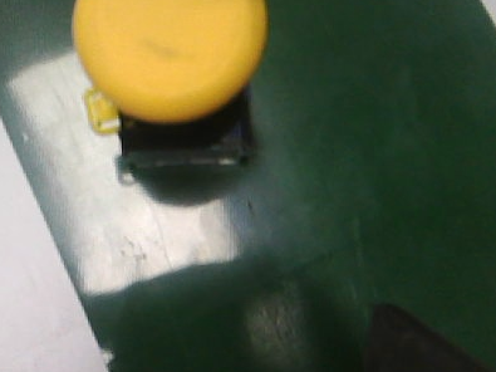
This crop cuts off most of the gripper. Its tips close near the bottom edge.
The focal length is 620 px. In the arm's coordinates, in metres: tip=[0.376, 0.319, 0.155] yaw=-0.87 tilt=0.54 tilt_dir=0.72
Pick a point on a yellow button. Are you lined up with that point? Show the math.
Yellow button: pixel (171, 18)
Going straight down, the gripper lands at: (187, 341)
Error right in the picture: about 0.000 m
Error up in the picture: about 0.062 m
Picture right, in the arm's axes = (cos(yaw), sin(yaw)) = (cos(-0.87), sin(-0.87)) = (0.645, -0.764)
Picture up, in the arm's axes = (-sin(yaw), cos(yaw)) = (0.764, 0.645)
Move = error right * picture right + error up * picture up = 0.000 * (0.645, -0.764) + 0.062 * (0.764, 0.645) = (0.047, 0.040) m
Target = tip + move = (0.376, 0.319) + (0.047, 0.040) = (0.423, 0.359) m
Distance to move = sqrt(0.047^2 + 0.040^2) = 0.062 m
Lined up (within 0.02 m)? 0.062 >= 0.02, so no
